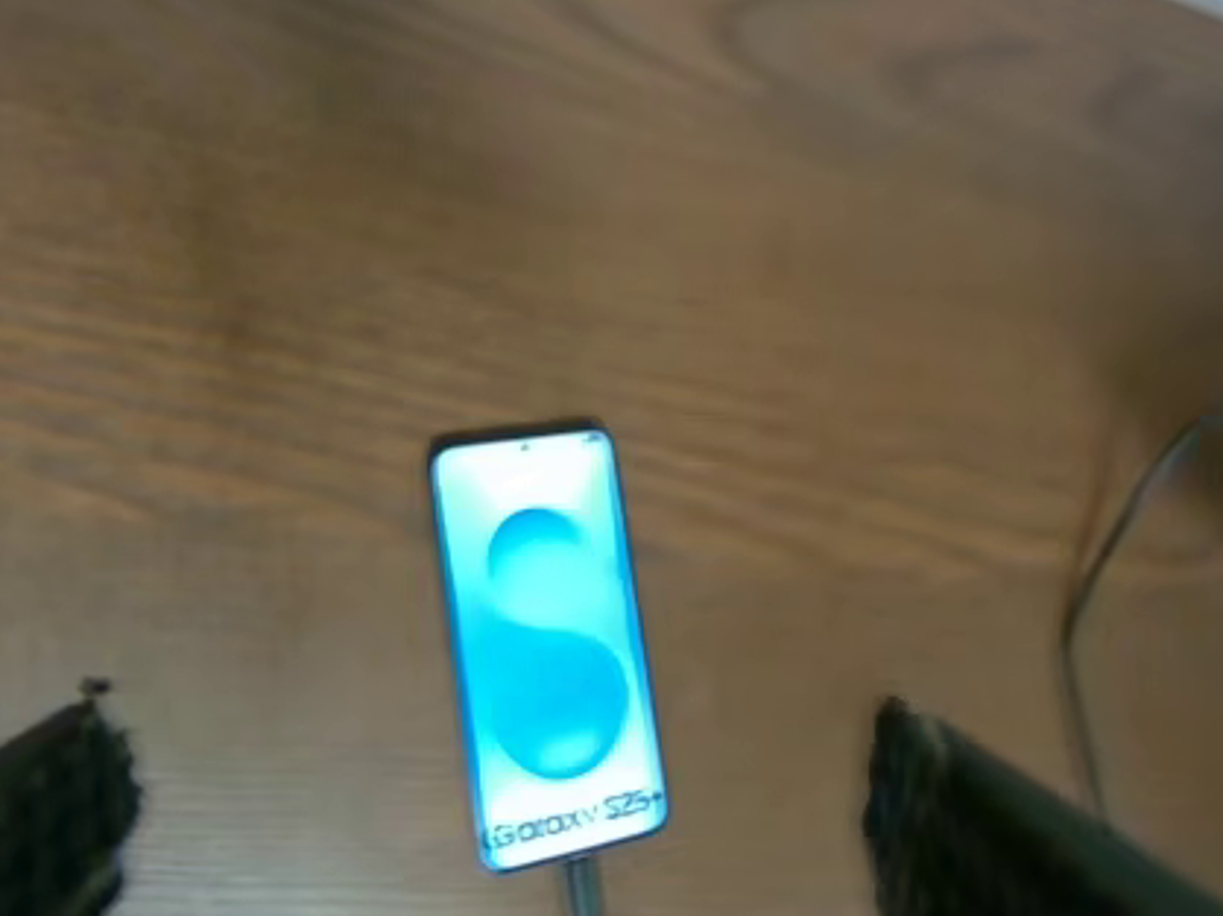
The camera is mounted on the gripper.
length (the phone) ... 16.1 cm
the phone aperture needed ... 7.2 cm
the phone depth (from camera) ... 36.4 cm
